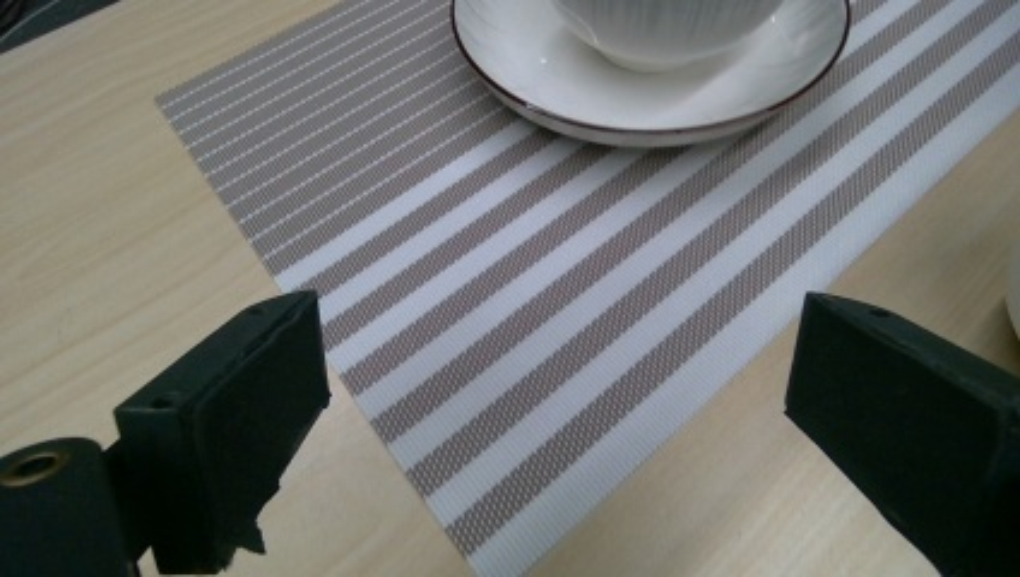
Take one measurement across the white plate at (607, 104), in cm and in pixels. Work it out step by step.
True size ≈ 14.6 cm
Opposite edges: (479, 73), (823, 73)
Size in the image = 823 − 479 = 344 px
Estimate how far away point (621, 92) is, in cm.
25.0
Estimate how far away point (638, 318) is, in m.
0.20
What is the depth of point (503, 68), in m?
0.26
